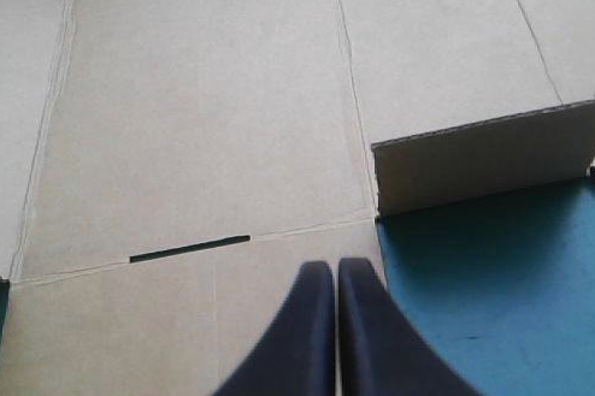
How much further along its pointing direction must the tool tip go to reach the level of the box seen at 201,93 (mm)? 225
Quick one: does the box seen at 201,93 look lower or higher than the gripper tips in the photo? higher
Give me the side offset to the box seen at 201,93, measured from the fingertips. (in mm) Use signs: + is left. 71
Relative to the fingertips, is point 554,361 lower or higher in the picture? lower
